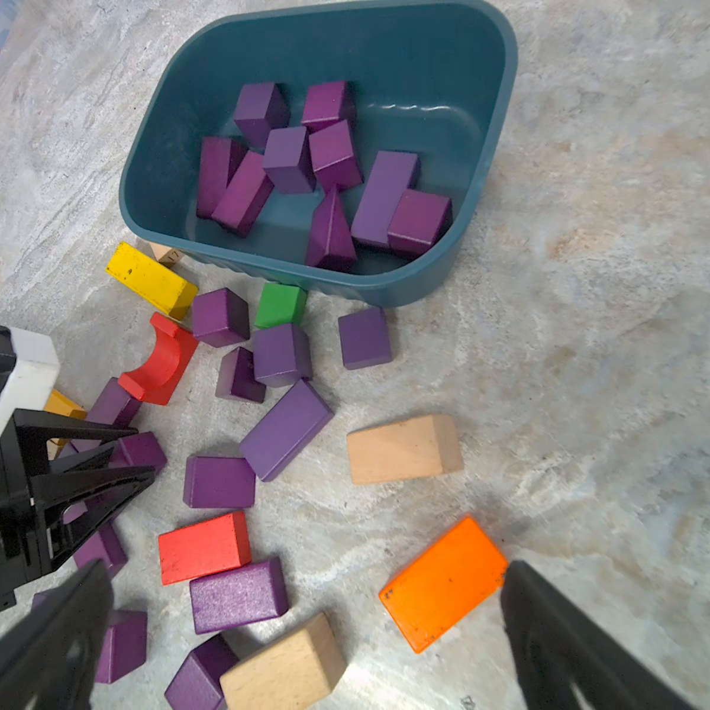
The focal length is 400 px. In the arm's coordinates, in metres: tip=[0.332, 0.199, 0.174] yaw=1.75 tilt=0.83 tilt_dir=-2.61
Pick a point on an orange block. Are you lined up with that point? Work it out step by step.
Orange block: pixel (444, 583)
Spot straight below the gripper: (411, 527)
Error right in the picture ≈ 0.019 m
Error up in the picture ≈ -0.021 m
Picture right, in the arm's axes = (cos(yaw), sin(yaw)) = (cos(1.75), sin(1.75)) = (-0.178, 0.984)
Picture up, in the arm's axes = (-sin(yaw), cos(yaw)) = (-0.984, -0.178)
Move = error right × picture right + error up × picture up = 0.019 × (-0.178, 0.984) + (-0.021) × (-0.984, -0.178) = (0.017, 0.022) m
New position = tip + move = (0.332, 0.199) + (0.017, 0.022) = (0.349, 0.221) m
Distance to move = √(0.017² + 0.022²) = 0.028 m
Lined up (within 0.02 m)? 0.028 ≥ 0.02, so no
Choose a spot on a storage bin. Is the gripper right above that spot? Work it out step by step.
Storage bin: pixel (165, 154)
Spot straight below the gripper: (411, 527)
Error right in the picture ≈ -0.157 m
Error up in the picture ≈ 0.243 m
Picture right, in the arm's axes = (cos(yaw), sin(yaw)) = (cos(1.75), sin(1.75)) = (-0.178, 0.984)
Picture up, in the arm's axes = (-sin(yaw), cos(yaw)) = (-0.984, -0.178)
Move = error right × picture right + error up × picture up = -0.157 × (-0.178, 0.984) + 0.243 × (-0.984, -0.178) = (-0.211, -0.198) m
New position = tip + move = (0.332, 0.199) + (-0.211, -0.198) = (0.121, 0.001) m
Distance to move = √((-0.211)² + (-0.198)²) = 0.289 m
Lined up (within 0.02 m)? 0.289 ≥ 0.02, so no
